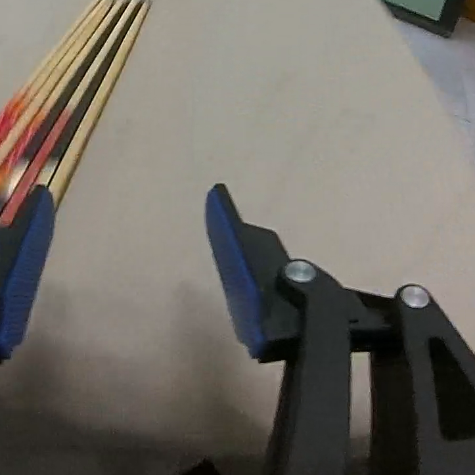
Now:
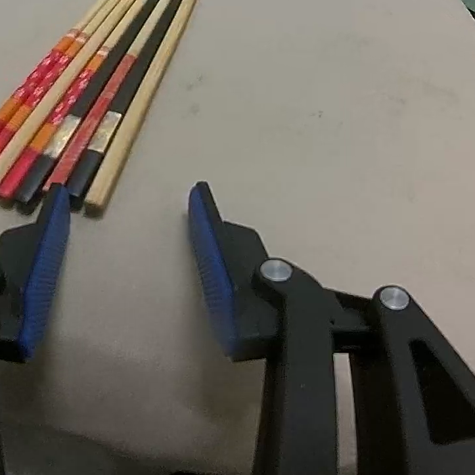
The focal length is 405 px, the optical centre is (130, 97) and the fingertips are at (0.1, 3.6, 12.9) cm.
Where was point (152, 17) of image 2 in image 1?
[87, 75]
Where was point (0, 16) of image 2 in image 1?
out of view
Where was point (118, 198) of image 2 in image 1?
[59, 226]
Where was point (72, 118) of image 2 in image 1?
[23, 162]
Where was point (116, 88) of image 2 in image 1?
[56, 138]
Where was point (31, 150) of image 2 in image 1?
out of view
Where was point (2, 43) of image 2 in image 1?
out of view
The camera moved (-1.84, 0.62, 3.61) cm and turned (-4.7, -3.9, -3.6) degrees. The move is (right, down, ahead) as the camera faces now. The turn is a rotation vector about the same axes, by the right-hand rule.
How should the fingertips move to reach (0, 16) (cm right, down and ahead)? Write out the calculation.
In image 1: out of view, so can't triangulate
Estimated depth: about 21.7 cm
Right of the camera: about -7.4 cm
Down from the camera: about -4.6 cm
From the fingertips = (right, down, depth) - fingertips = (-7.4, -4.6, 21.7) - (0.1, 3.6, 12.9) = (-7.5, -8.2, 8.8) cm
Between the fingers? no
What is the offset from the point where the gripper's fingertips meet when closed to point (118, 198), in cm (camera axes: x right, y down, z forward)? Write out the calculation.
In image 1: (59, 226)
Lens distortion: too large to triangulate
Estimated depth: about 13.4 cm
Right of the camera = (x - centre x) * depth / focal length = (118 - 130) * 13.4 / 405 = -0.4 cm
Down from the camera = (y - centre y) * depth / focal length = (198 - 97) * 13.4 / 405 = 3.3 cm
From the fingertips = (right, down, depth) - fingertips = (-0.4, 3.3, 13.4) - (0.1, 3.6, 12.9) = (-0.5, -0.3, 0.5) cm
Between the fingers? maybe
